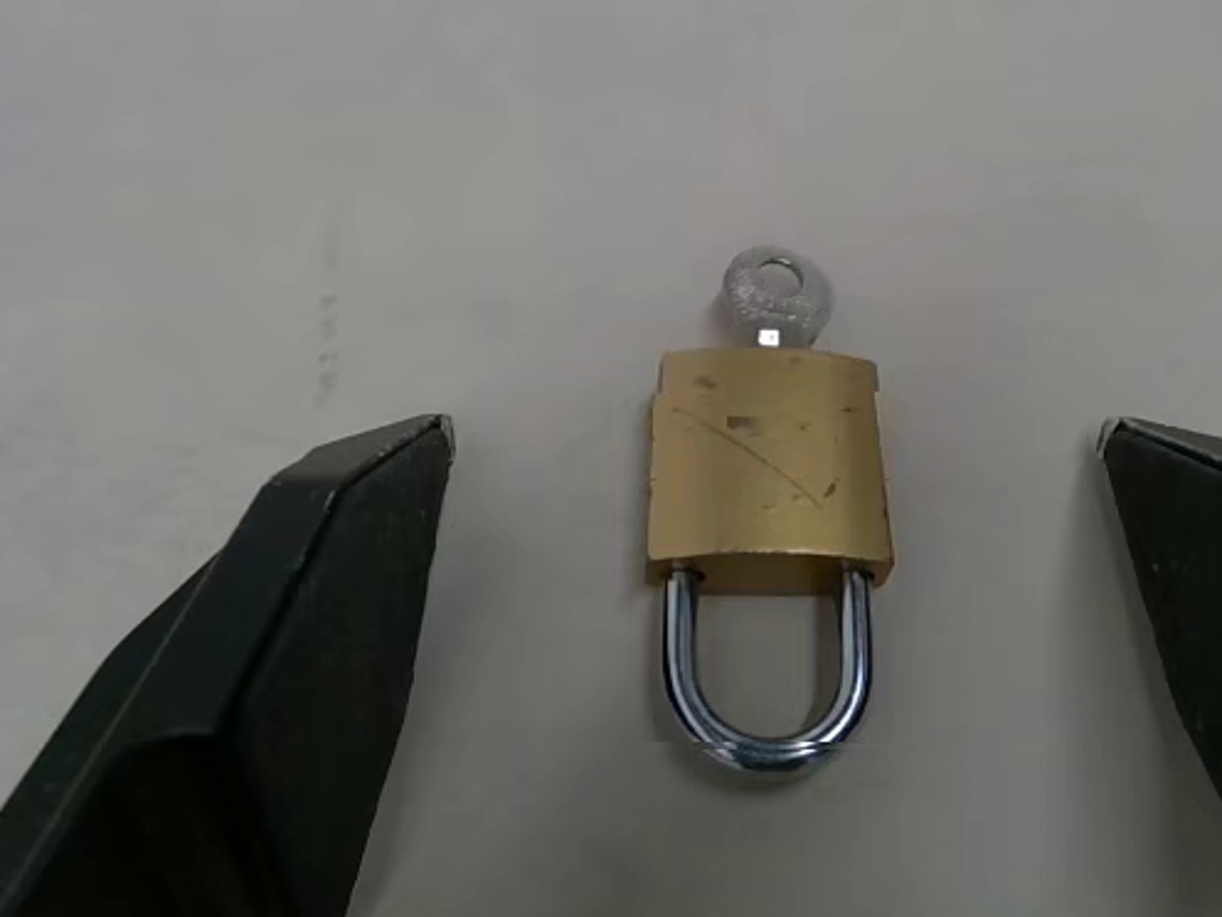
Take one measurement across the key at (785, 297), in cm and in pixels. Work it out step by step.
True size ≈ 1.2 cm
Edge pixels: (723, 292), (829, 301)
Size in the image = √((829 − 723)² + (301 − 292)²) = 106 px
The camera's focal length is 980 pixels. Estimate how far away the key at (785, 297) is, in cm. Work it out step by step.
Depth = focal length × true size ÷ size in the image = 980 × 1.2 ÷ 106 = 11.1 cm
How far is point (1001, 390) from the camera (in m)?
0.11
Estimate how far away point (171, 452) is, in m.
0.10
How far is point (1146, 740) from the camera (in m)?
0.09
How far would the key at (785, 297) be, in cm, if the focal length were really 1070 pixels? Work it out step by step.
Depth = focal length × true size ÷ size in the image = 1070 × 1.2 ÷ 106 = 12.1 cm
